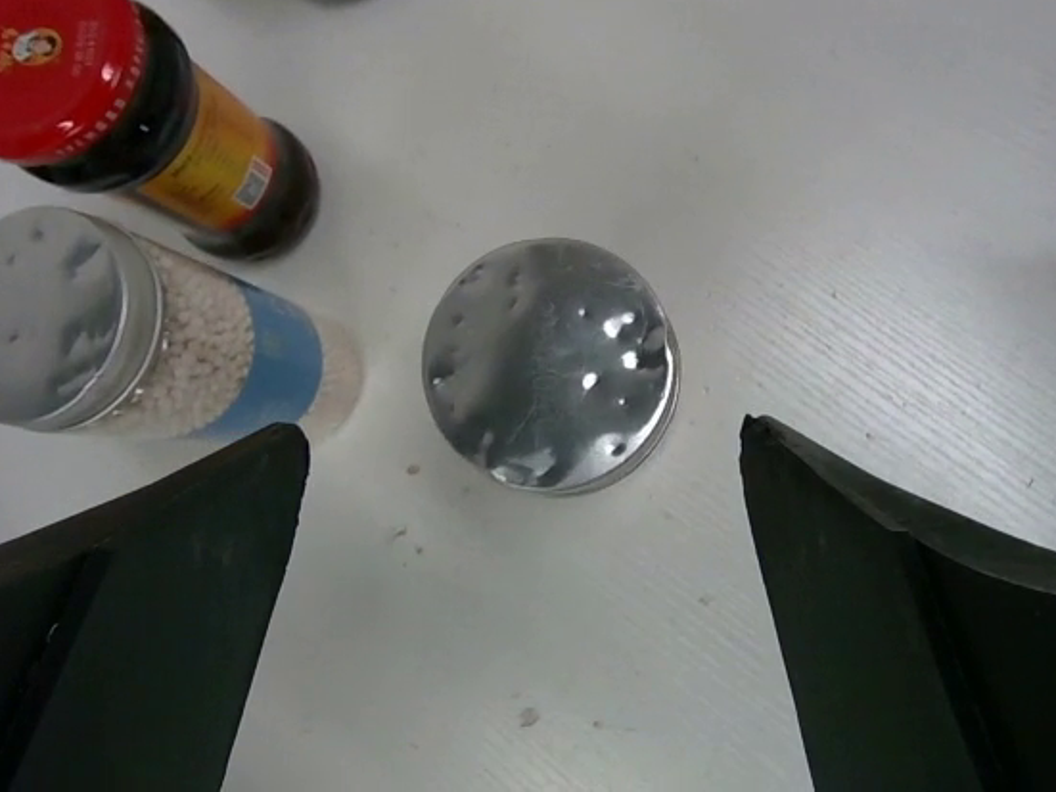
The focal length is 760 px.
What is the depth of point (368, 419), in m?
0.33
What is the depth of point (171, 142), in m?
0.24
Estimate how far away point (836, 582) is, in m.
0.10
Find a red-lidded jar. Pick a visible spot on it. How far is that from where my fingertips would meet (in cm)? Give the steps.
Where the fingertips would meet: at (521, 435), depth ≈ 14.9 cm
Red-lidded jar: at (66, 81), depth ≈ 21.6 cm
Forward = object depth - fingertip depth = 21.6 - 14.9 = 6.7 cm
Right of the fingertips ≈ -13.4 cm
Down from the fingertips ≈ -9.3 cm
Distance = √(forward² + right² + down²) = √(6.7² + (-13.4)² + (-9.3)²) = 17.6 cm
